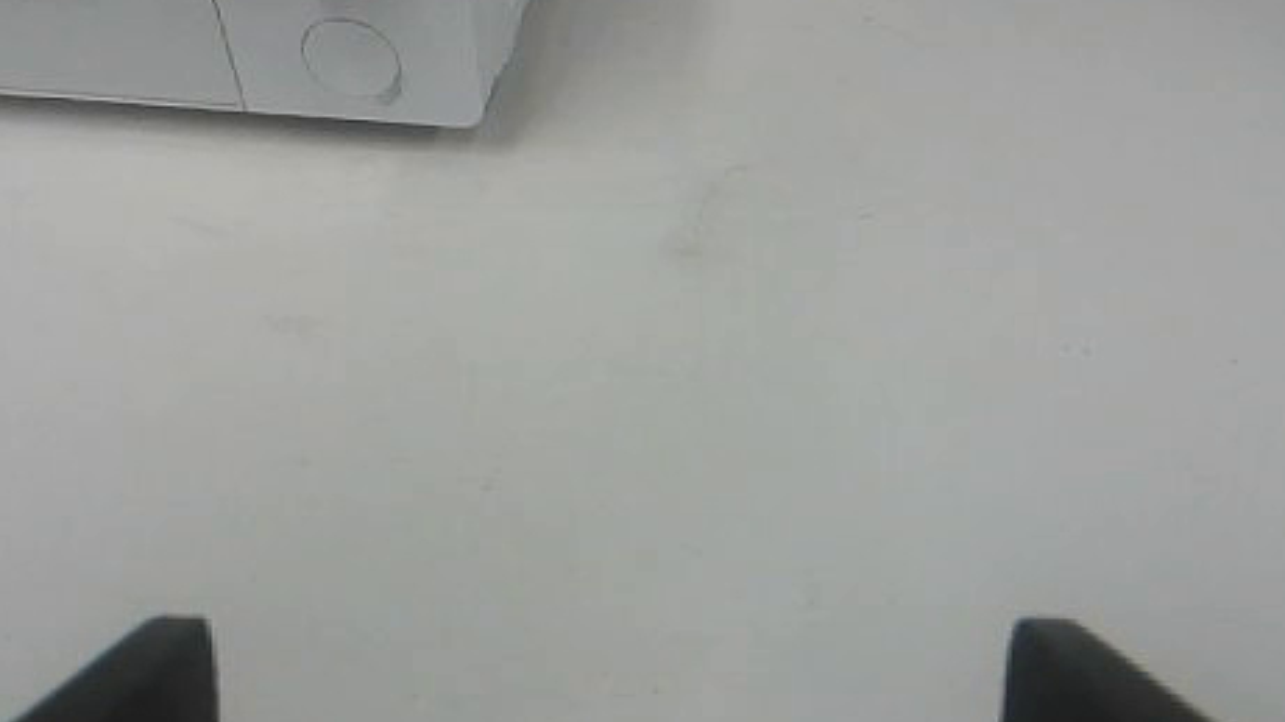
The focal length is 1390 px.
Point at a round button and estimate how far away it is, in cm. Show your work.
Position in the image: (355, 62)
Opposite edges: (301, 44), (400, 71)
Apparent span = √((400 - 301)² + (71 - 44)²) = 103 px
Real span ≈ 3.7 cm
Distance = focal length · real span / apparent span = 1390 · 3.7 / 103 = 49.9 cm
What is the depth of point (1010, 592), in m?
0.407
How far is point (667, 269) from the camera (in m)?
0.498
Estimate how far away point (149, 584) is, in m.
0.415
